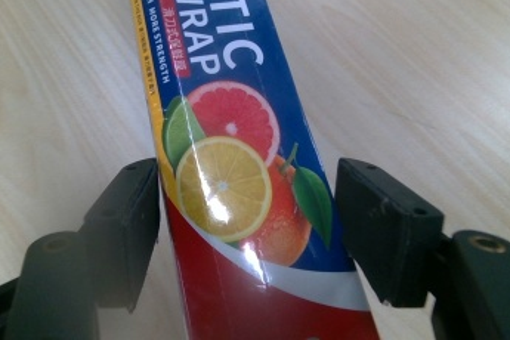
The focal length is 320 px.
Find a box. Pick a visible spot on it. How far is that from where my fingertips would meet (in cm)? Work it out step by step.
Where the fingertips would meet: at (243, 181), depth ≈ 11.2 cm
Box: at (269, 283), depth ≈ 7.2 cm
Ahead = object depth - fingertip depth = 7.2 - 11.2 = -4.0 cm
Right of the fingertips ≈ 0.3 cm
Down from the fingertips ≈ 2.0 cm
Total distance = √(ahead² + right² + down²) = √((-4.0)² + 0.3² + 2.0²) = 4.5 cm
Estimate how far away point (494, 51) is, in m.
0.17
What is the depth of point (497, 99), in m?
0.16
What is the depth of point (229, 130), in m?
0.08
